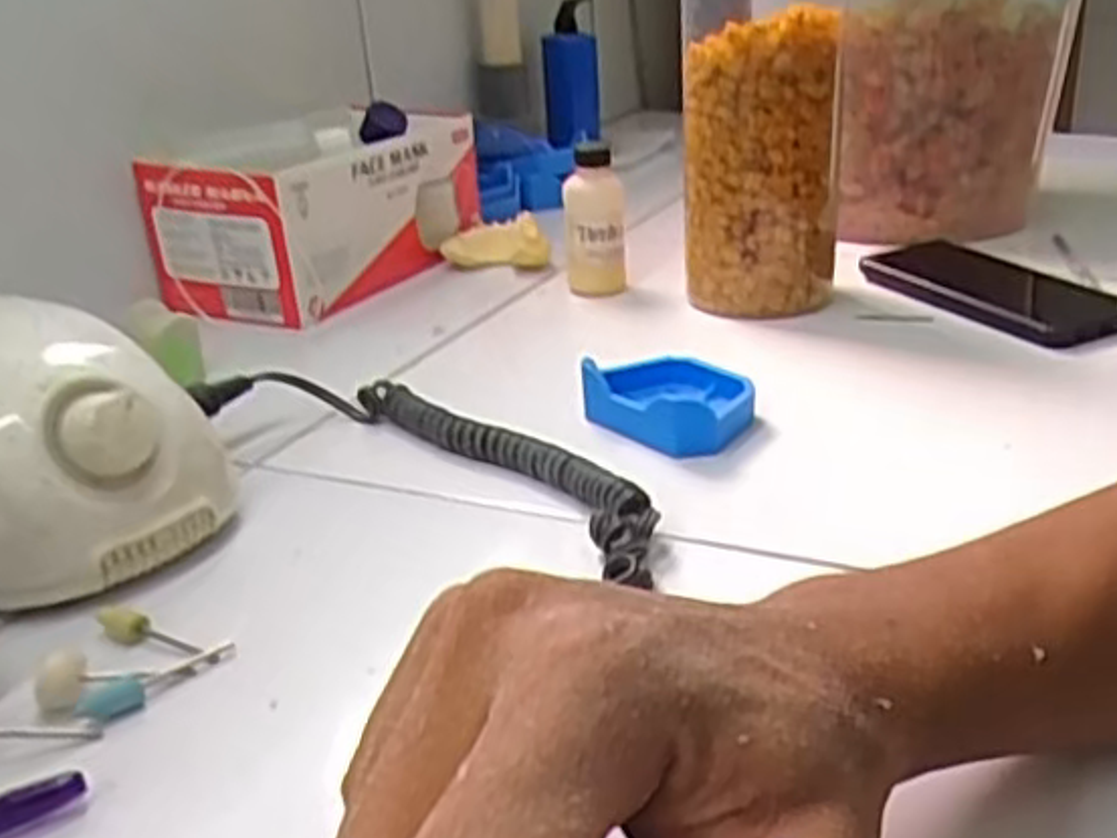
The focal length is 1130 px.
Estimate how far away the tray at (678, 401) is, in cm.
52.0
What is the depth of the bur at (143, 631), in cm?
37.2
